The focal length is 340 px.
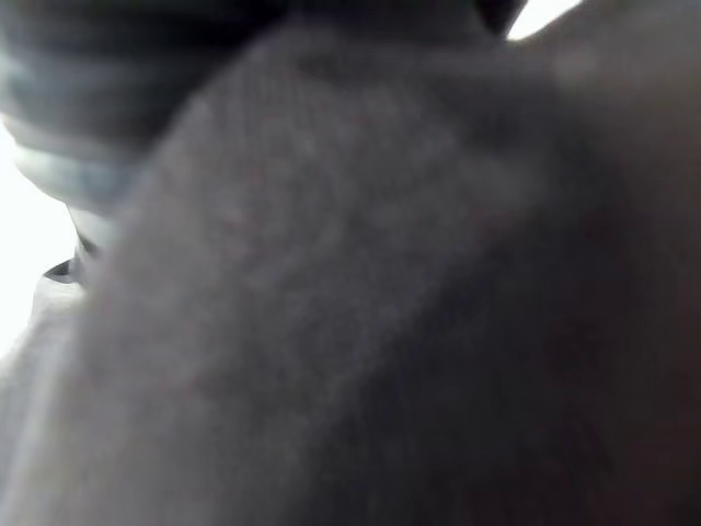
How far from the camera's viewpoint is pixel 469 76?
0.180 ft

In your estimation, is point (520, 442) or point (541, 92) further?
point (541, 92)

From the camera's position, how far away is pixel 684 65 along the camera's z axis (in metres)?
0.051

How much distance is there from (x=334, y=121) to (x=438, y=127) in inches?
0.63

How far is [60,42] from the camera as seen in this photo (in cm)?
7.2

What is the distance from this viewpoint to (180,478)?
0.040 meters

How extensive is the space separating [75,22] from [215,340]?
0.074 meters

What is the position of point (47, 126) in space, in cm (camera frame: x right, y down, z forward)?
(-5.1, -2.7, 6.2)

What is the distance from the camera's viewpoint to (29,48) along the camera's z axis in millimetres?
73

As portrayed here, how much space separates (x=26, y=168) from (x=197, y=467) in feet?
0.221

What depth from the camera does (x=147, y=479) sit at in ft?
0.132

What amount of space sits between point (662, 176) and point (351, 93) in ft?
0.138

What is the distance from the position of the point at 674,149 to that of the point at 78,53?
105mm

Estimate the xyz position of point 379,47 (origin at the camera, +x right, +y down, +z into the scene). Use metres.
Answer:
(0.007, -0.036, 0.055)

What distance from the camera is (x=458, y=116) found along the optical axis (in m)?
0.049

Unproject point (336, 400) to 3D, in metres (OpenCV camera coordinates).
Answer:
(0.000, 0.014, 0.039)

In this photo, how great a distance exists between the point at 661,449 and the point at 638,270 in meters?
0.019

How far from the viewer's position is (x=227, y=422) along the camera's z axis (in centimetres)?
4.3

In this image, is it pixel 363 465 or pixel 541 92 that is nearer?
pixel 363 465

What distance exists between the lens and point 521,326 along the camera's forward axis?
38 millimetres
